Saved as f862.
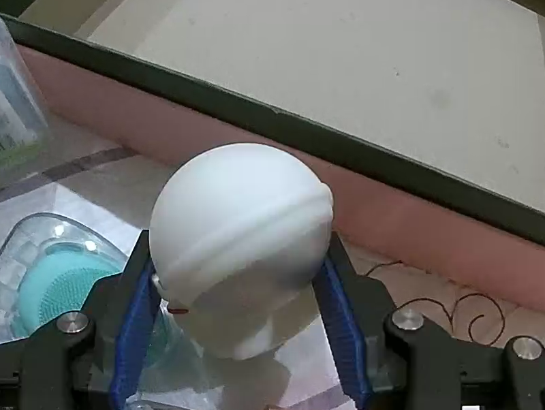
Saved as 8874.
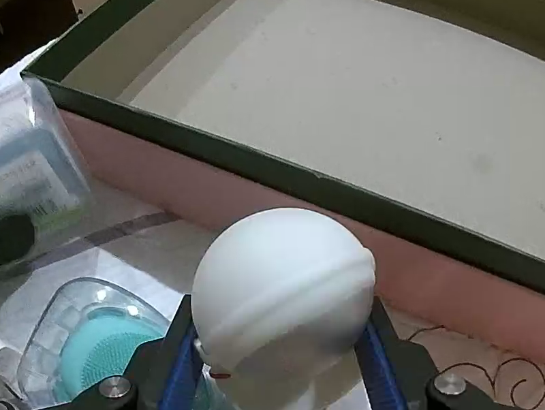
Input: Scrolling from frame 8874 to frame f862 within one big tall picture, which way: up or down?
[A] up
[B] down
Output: [B]
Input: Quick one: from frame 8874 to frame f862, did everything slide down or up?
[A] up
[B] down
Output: [A]
